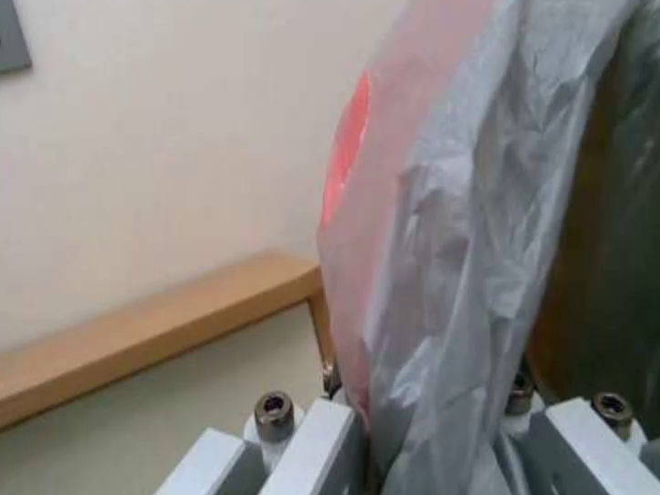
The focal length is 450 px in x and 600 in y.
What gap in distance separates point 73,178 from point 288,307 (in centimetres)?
41.3

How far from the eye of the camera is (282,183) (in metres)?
0.637

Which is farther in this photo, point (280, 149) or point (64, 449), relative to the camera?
point (280, 149)

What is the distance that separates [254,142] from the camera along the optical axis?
24.70 inches

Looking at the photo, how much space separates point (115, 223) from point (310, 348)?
1.272 ft

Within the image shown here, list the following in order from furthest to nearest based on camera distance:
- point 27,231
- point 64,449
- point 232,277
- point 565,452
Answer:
point 27,231 → point 232,277 → point 64,449 → point 565,452

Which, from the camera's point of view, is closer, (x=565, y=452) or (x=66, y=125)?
(x=565, y=452)

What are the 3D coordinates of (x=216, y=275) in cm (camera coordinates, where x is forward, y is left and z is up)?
(59.4, 14.6, -2.8)

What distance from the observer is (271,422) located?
0.075 m

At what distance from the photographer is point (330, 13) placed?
648 mm

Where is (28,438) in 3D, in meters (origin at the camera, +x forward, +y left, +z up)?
(0.269, 0.173, -0.083)

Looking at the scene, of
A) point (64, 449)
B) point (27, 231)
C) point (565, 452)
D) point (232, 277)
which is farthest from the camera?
point (27, 231)

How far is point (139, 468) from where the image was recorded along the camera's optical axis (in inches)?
11.20

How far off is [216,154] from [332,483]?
0.586m

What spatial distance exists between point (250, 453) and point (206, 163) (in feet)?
1.885

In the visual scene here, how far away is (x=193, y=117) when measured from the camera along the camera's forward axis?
609mm

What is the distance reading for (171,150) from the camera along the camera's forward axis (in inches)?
23.75

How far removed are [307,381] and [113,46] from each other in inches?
17.84

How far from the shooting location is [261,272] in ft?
1.440

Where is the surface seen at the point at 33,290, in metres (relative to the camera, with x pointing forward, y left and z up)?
(0.570, 0.358, -0.040)

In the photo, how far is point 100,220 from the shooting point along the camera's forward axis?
585 millimetres

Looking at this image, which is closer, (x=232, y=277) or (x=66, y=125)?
(x=232, y=277)

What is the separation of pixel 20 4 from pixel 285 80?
0.312 meters
